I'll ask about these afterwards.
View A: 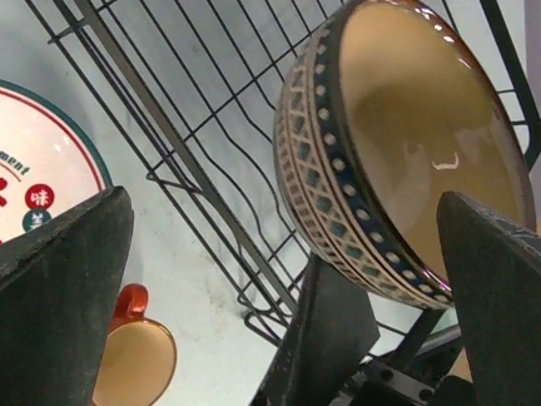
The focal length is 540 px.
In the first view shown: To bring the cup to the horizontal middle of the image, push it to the right.
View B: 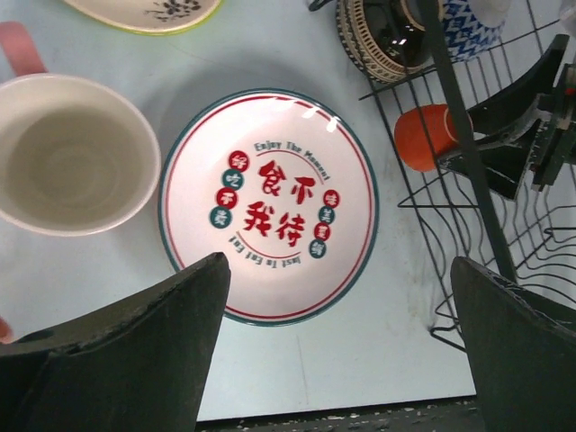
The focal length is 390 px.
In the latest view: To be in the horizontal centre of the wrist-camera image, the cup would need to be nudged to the right.
